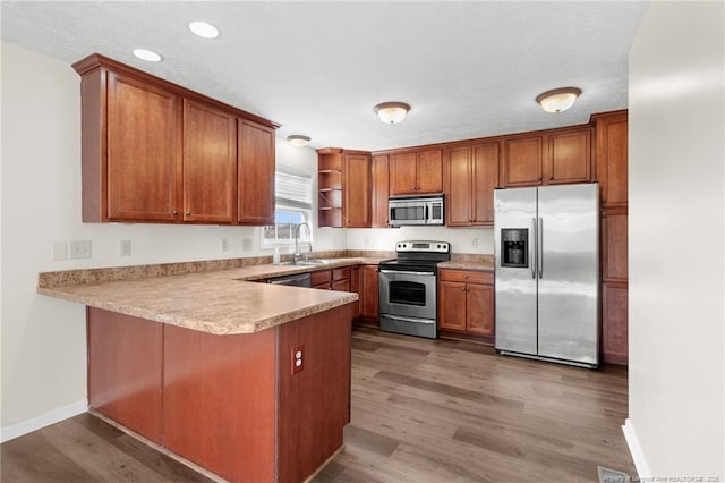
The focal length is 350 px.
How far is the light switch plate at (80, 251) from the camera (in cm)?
248.9
